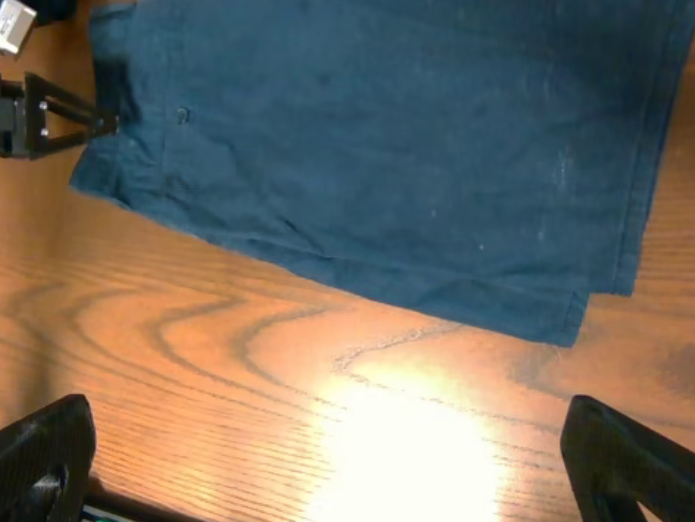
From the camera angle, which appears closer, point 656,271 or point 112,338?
point 656,271

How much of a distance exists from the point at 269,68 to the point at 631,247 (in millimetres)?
318

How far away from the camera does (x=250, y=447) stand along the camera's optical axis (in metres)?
0.409

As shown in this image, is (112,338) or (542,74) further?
(112,338)

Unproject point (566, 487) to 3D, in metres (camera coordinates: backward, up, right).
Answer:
(-0.329, -0.154, 0.149)

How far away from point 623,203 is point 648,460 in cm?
30.2

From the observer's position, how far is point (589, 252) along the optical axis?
334 millimetres

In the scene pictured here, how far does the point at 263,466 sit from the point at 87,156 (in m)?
0.342

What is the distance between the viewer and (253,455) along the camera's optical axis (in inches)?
16.06

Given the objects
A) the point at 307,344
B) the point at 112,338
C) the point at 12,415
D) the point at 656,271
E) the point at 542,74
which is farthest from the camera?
the point at 12,415

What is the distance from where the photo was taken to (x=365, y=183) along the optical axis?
383 millimetres

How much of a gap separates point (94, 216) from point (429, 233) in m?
0.352

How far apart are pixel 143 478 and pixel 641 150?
1.633 ft

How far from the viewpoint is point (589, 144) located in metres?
0.340

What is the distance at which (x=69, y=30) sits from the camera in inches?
20.54

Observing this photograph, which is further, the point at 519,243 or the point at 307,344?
the point at 307,344

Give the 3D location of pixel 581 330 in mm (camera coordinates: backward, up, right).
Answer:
(-334, -47, 160)

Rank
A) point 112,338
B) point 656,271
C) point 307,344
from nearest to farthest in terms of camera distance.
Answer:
point 656,271 → point 307,344 → point 112,338

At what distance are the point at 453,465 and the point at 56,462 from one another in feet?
1.062

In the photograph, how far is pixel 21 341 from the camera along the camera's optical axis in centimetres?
51.3

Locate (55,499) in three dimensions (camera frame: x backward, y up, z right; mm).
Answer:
(-81, -42, -52)

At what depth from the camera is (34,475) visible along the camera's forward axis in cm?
7.5

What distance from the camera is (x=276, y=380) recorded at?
406mm
